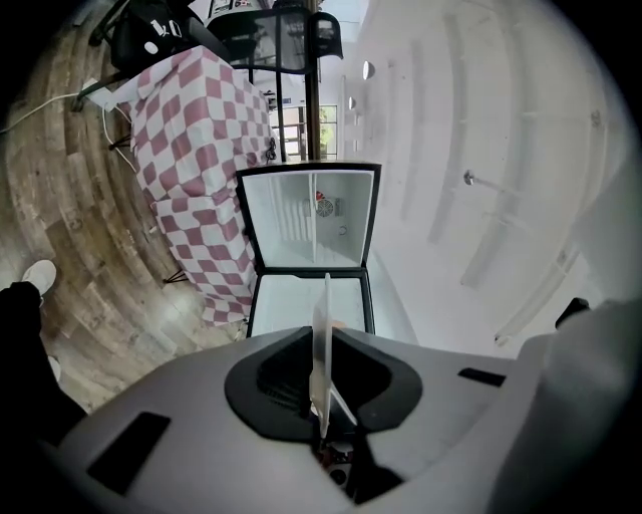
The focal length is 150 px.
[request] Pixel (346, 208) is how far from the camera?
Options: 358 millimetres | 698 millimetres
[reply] 698 millimetres
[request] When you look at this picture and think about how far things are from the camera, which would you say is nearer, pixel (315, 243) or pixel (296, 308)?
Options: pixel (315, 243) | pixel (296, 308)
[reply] pixel (296, 308)
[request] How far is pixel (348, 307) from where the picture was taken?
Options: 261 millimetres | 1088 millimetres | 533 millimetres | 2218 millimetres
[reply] 533 millimetres
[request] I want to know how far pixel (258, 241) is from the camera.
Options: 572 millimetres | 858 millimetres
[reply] 572 millimetres
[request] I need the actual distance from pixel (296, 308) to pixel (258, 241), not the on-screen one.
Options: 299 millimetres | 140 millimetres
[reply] 299 millimetres
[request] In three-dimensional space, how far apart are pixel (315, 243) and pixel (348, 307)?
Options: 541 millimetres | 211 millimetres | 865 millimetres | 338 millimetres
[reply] 338 millimetres
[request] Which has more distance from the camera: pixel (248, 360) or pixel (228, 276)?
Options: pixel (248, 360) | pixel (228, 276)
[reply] pixel (228, 276)
